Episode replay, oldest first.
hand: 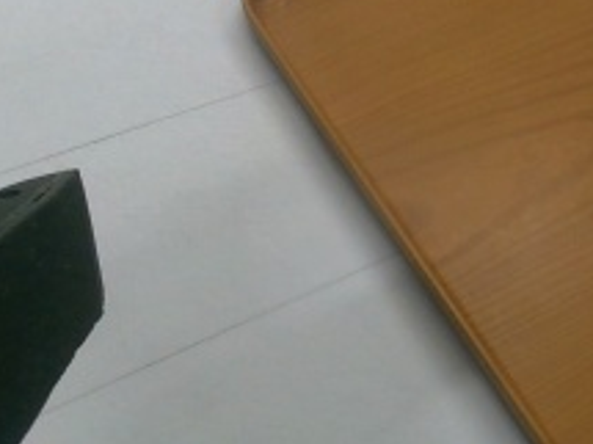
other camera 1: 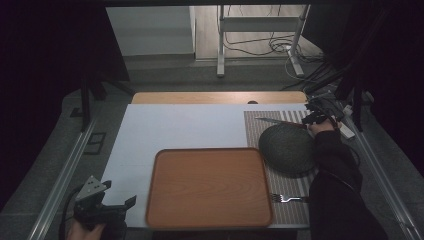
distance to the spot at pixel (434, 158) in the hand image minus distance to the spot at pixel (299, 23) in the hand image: -1.5 inches
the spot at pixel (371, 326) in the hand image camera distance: 7.7 inches
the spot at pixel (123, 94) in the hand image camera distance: 9.7 inches
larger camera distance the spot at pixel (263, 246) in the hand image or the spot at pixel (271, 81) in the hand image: the spot at pixel (271, 81) in the hand image
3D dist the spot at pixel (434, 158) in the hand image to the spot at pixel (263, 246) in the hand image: 2.9 inches
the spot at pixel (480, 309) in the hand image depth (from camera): 7.7 inches
